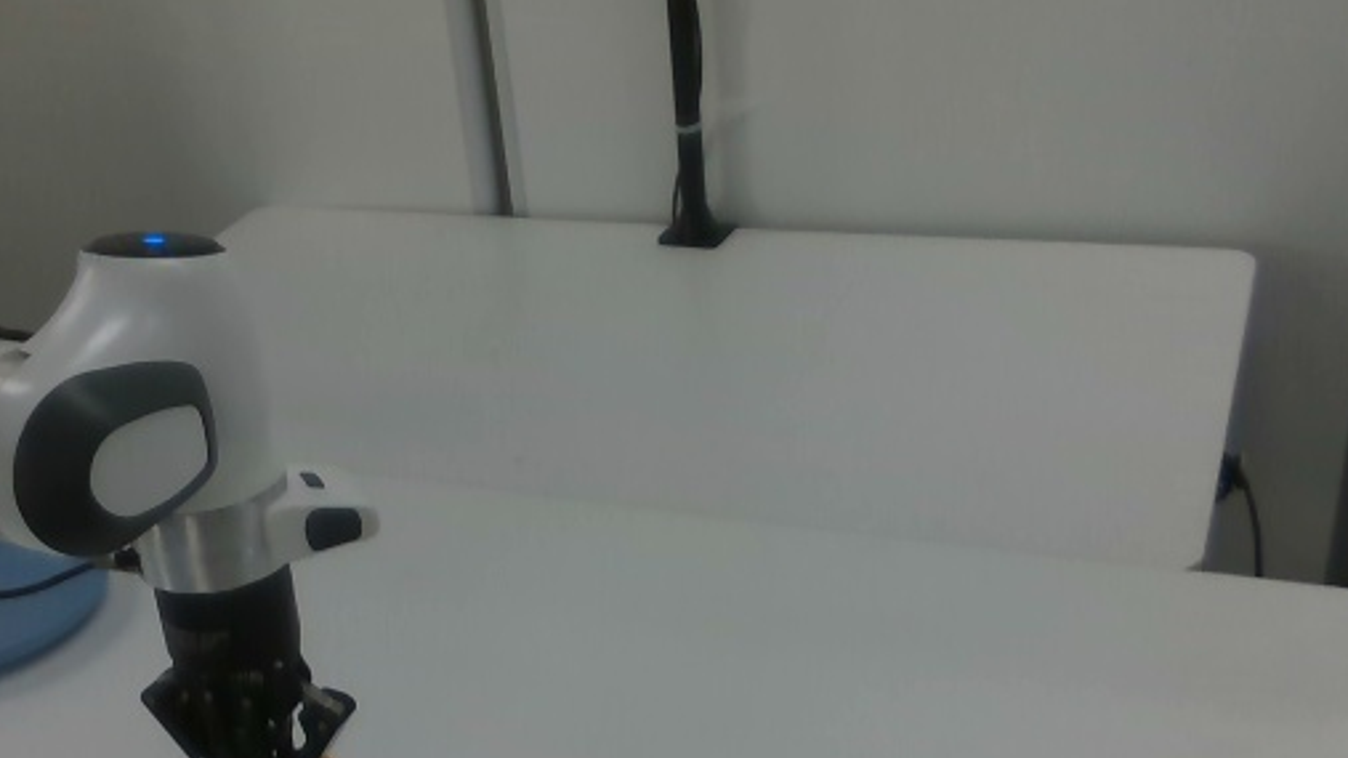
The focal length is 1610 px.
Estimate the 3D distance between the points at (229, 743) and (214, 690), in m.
0.037
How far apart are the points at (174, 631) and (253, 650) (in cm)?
4.4
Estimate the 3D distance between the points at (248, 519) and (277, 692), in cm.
11.4
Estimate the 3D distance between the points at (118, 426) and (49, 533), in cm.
5.8
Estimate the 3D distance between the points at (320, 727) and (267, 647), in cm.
5.6
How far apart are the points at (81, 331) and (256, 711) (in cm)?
24.9
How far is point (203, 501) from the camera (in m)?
0.820
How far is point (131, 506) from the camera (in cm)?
75.0
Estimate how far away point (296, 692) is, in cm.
89.8
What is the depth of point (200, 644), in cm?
86.8
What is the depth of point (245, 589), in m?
0.869
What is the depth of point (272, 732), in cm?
91.9
